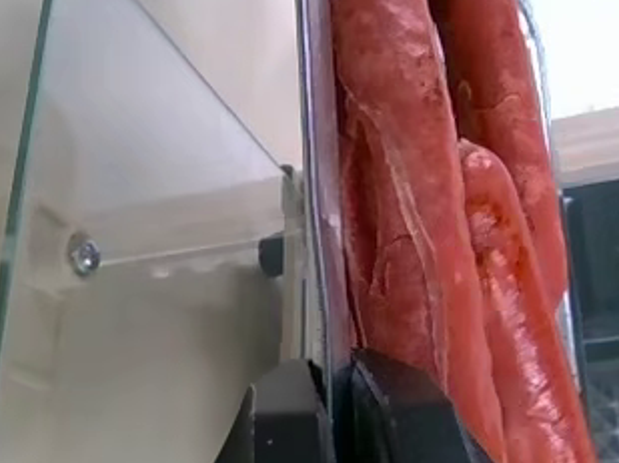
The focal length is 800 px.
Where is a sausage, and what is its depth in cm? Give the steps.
Position in the image: (407, 249)
Opposite edges: (343, 215), (462, 196)
Size in the image = √((462 − 343)² + (215 − 196)²) = 121 px
Physical size ≈ 1.6 cm
Depth = focal length × physical size ÷ size in the image = 800 × 1.6 ÷ 121 = 10.6 cm
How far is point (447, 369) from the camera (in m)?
0.097
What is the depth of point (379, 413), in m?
0.074
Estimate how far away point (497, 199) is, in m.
0.118
